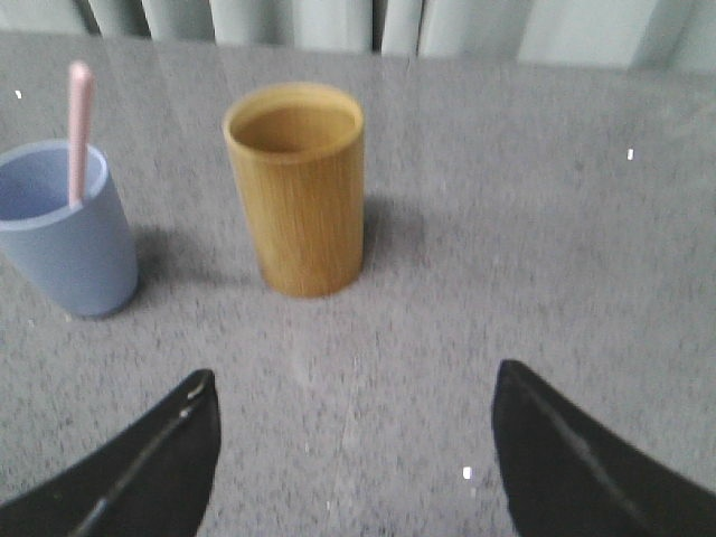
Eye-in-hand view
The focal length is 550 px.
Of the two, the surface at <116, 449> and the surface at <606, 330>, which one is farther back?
The surface at <606, 330>

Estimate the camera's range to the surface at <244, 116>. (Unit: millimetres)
338 mm

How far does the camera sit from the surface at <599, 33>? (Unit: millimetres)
598 mm

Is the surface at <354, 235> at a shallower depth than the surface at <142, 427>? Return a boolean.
False

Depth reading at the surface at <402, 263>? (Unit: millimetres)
417 mm

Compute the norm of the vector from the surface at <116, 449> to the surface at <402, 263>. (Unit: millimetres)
344 mm

